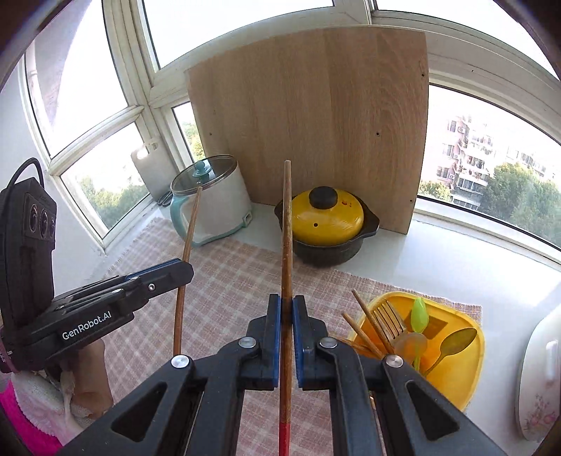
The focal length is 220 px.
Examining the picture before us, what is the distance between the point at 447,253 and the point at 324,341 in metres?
0.44

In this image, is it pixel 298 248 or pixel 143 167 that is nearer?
pixel 298 248

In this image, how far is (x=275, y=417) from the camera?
0.776 ft

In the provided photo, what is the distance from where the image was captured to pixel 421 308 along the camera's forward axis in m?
0.18

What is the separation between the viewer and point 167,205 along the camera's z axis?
0.71 m

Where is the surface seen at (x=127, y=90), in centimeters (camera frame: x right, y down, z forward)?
(-56.4, -55.8, 48.0)

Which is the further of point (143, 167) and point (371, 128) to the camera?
point (143, 167)

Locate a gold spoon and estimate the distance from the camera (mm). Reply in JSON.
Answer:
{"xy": [452, 344], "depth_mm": 158}

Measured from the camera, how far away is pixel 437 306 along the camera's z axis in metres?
0.17

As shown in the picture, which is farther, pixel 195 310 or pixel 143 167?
pixel 143 167

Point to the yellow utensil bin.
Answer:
(456,371)

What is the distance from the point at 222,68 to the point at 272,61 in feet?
0.44

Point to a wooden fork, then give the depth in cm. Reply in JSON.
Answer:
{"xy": [389, 323], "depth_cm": 19.1}

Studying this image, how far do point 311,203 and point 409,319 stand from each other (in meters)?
0.24

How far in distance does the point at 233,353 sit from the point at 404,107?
39.5 centimetres

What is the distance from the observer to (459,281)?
1.033 ft

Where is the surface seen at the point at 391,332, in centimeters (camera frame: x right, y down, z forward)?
(11.3, 9.1, 18.9)

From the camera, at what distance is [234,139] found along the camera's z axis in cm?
48.3

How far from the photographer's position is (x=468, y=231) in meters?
0.38

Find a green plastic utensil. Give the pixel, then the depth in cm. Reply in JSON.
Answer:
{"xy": [418, 312], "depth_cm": 17.7}

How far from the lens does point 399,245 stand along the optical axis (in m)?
0.41
